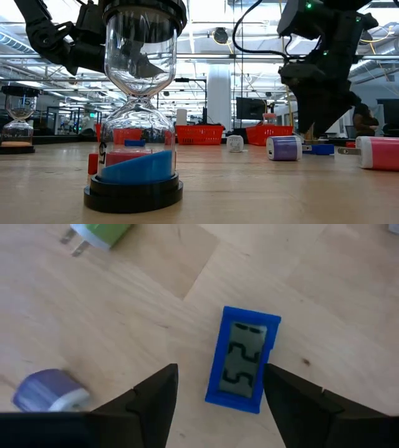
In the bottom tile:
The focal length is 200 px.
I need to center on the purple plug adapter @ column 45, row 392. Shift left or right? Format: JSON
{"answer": "left"}
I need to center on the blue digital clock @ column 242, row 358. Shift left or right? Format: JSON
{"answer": "right"}
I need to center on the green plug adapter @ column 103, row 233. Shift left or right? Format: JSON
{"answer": "left"}
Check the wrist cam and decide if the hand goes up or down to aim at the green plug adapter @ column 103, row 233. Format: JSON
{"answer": "up"}
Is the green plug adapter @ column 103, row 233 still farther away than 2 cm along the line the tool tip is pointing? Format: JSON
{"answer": true}
